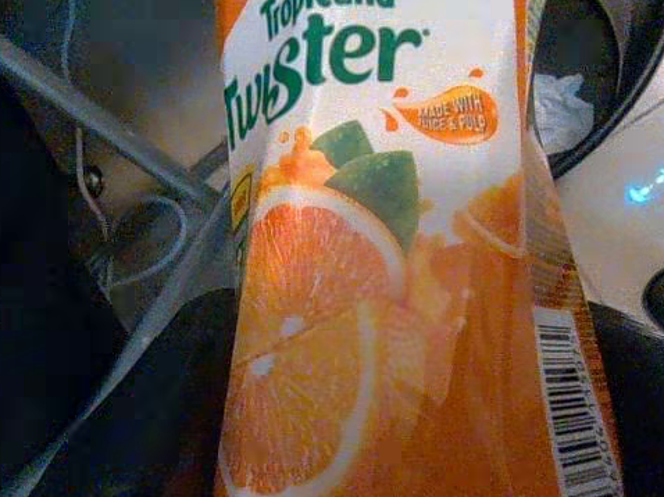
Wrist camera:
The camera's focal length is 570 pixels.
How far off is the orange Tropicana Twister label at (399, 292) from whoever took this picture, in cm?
6.3 centimeters

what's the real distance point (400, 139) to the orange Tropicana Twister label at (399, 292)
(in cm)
1.9 centimeters

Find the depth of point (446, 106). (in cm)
6.9 centimeters

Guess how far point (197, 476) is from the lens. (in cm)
6.8 centimeters

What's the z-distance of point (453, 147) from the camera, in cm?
6.8 centimeters

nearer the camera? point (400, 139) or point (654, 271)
point (400, 139)

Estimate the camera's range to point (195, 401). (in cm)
7.0 centimeters

